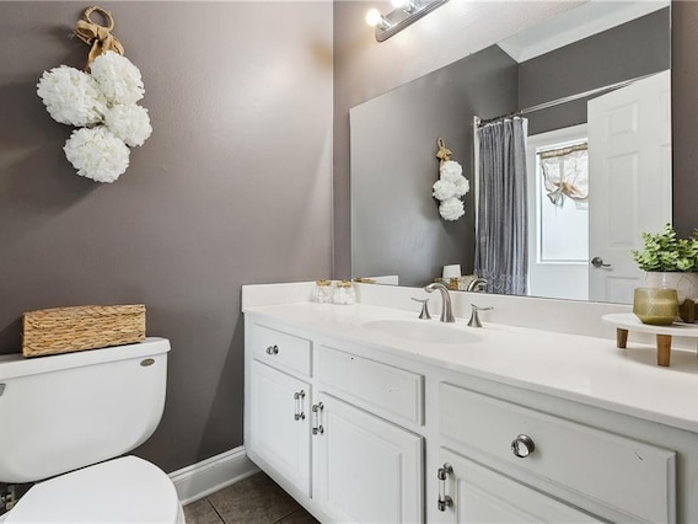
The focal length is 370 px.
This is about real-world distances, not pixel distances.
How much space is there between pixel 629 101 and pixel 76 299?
74.7 inches

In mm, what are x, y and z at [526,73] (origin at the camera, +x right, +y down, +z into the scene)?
(618, -660, 1310)

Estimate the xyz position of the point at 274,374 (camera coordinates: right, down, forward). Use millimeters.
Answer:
(-309, 464, 1492)

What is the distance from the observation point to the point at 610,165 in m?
1.14

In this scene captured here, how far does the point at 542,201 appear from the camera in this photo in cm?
129

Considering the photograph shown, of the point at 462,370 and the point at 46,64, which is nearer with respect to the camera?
the point at 462,370

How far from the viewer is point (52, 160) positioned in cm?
121

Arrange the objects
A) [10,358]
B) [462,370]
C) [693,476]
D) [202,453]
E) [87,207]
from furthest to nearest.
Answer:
[202,453] → [87,207] → [10,358] → [462,370] → [693,476]

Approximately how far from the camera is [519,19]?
4.38 feet

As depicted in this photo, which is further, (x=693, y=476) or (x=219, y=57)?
(x=219, y=57)

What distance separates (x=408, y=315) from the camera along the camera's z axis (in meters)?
1.59

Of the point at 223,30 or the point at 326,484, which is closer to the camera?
the point at 326,484

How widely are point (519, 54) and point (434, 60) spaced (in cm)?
39

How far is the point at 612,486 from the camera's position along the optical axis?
66 cm

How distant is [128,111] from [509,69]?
1.36 metres

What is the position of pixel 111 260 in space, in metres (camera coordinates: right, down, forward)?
(-0.90, -0.01, 1.34)

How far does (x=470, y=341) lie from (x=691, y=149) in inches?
31.2

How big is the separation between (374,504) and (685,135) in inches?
52.9

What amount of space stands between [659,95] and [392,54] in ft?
3.62

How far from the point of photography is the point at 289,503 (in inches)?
60.9

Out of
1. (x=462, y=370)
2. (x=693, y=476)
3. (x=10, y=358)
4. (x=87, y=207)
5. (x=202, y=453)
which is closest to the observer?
(x=693, y=476)

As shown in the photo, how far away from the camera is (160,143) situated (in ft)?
4.78

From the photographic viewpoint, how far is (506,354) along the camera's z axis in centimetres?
96
